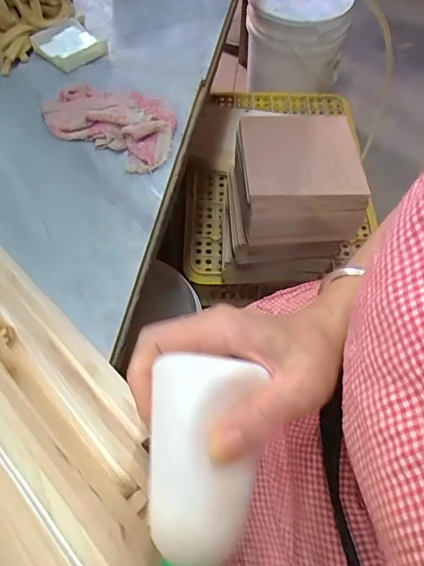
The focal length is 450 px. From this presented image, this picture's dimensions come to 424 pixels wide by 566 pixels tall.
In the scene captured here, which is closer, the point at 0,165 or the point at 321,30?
the point at 0,165

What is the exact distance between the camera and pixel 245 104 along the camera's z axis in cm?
113.3

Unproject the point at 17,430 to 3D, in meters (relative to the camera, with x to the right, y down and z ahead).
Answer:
(-0.122, 0.093, 0.281)

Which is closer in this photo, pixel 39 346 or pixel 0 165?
pixel 39 346

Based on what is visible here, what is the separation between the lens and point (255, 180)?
2.142 feet

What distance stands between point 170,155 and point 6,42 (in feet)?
0.921

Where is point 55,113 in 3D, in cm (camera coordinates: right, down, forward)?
(-17.5, -19.0, 50.4)

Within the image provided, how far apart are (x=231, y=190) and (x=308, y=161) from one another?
0.567ft

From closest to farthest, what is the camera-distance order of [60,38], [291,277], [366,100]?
[60,38]
[291,277]
[366,100]

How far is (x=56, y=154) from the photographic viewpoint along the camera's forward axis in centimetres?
49.6

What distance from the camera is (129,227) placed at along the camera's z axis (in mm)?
433

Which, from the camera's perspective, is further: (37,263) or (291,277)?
(291,277)

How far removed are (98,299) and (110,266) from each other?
3.5 centimetres

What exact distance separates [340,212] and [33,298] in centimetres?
47.5

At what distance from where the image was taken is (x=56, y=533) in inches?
9.89

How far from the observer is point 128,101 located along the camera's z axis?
507mm

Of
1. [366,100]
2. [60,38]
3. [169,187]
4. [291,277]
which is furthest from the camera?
[366,100]

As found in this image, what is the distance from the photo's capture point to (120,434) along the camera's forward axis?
0.313 meters

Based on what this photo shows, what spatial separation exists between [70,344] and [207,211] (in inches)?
24.77

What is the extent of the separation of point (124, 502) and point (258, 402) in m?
0.121

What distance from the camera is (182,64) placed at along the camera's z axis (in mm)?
555

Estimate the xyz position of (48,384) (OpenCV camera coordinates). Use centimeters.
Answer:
(-11.8, 7.3, 32.2)

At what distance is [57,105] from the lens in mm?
508
